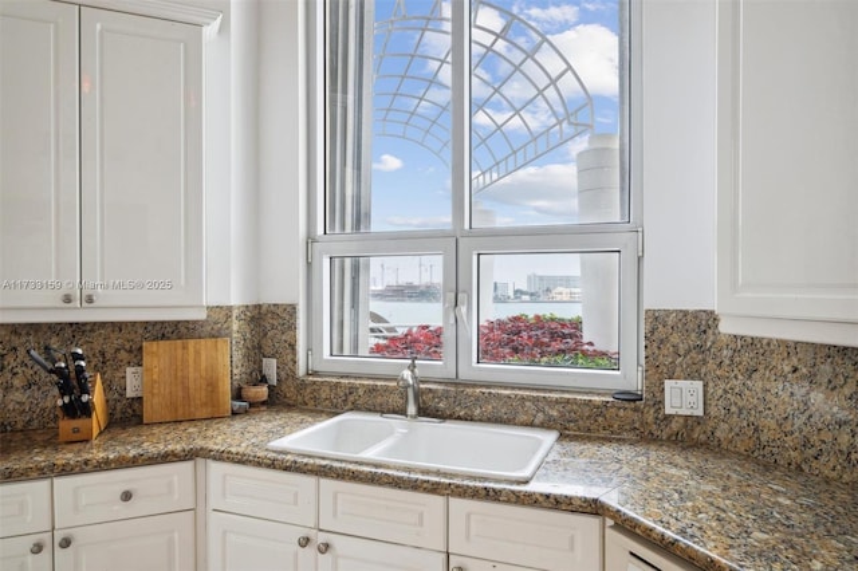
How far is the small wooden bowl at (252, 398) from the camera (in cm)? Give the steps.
Edge pixels: (240, 394), (269, 394)
Real size ≈ 11.8 cm
Apparent size = 269 - 240 = 29 px
Focal length ≈ 530 px
Distance = focal length × real size / apparent size = 530 × 11.8 / 29 = 215.7 cm
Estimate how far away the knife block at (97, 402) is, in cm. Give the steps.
Edge pixels: (104, 387), (58, 441)
Real size ≈ 23.1 cm
Apparent size = √((104 - 58)² + (441 - 387)²) = 71 px
Distance = focal length × real size / apparent size = 530 × 23.1 / 71 = 172.4 cm
